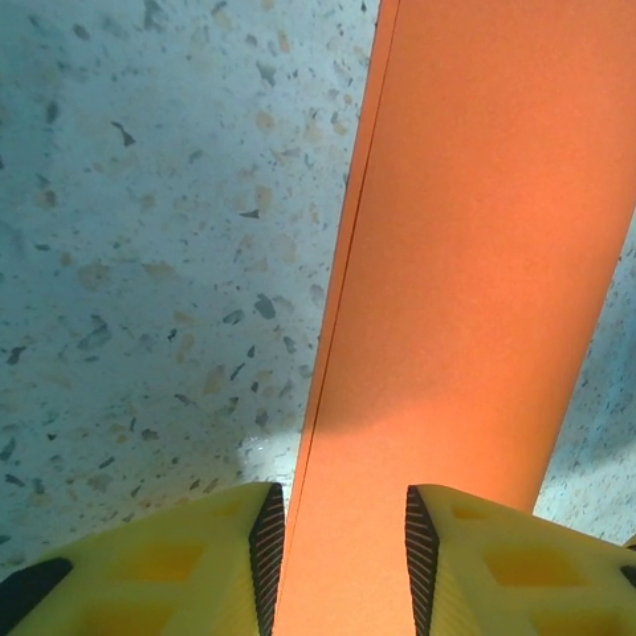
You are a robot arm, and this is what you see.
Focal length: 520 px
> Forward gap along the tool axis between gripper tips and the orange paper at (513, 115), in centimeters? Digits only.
5.1
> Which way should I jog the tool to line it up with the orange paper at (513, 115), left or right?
right
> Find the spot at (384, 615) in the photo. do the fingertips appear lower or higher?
higher
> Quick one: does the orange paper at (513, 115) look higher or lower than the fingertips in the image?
higher
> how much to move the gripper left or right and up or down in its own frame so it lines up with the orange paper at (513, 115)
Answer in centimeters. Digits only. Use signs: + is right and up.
[3.5, 6.1]
